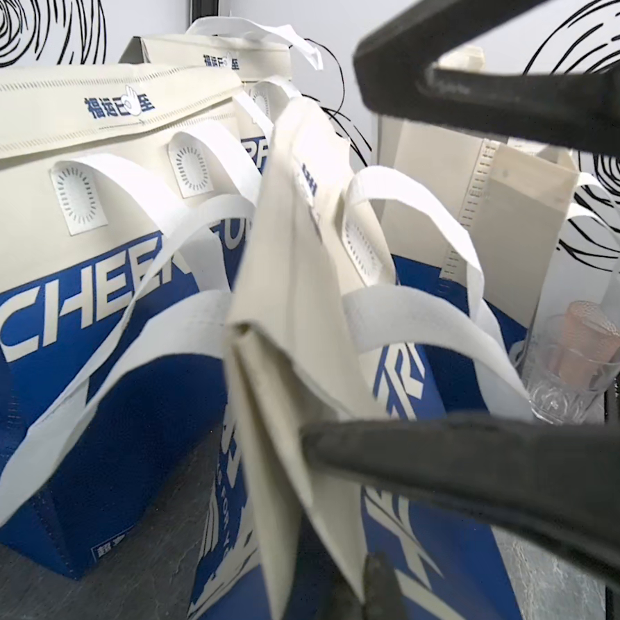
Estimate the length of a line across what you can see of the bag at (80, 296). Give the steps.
Physical span ≈ 27.4 cm
Edges: (68, 66), (95, 562)
Span in pixels = √((95 - 68)² + (562 - 66)²) = 497 px
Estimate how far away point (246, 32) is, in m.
0.451
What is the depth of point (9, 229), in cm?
20.6
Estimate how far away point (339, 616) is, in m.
0.074
